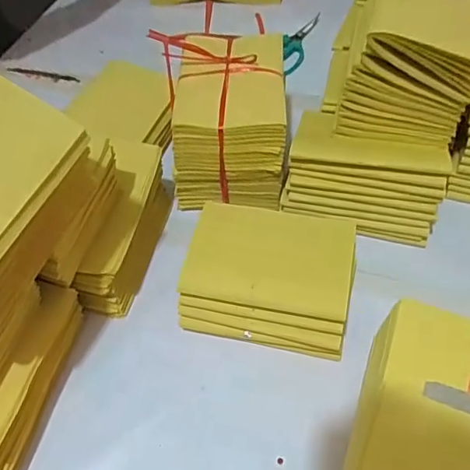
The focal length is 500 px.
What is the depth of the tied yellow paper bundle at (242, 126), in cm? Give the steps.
Opposite edges: (239, 36), (242, 205)
True size: about 20.1 cm
Size in pixels = sqrt((242 - 239)^2 + (205 - 36)^2) = 169 px
Distance = focal length * true size / size in pixels = 500 * 20.1 / 169 = 59.5 cm
